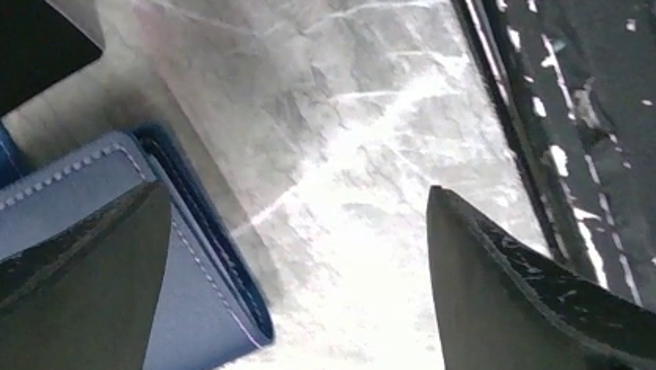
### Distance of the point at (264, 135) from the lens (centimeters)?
Roughly 19.4 cm.

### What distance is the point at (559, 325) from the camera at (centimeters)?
Roughly 7.8 cm.

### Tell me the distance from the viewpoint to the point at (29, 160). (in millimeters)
Roughly 190 mm.

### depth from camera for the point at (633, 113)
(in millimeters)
Roughly 200 mm.

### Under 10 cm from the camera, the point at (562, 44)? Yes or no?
No.

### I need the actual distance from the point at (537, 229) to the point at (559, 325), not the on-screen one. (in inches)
Roughly 5.5 in.

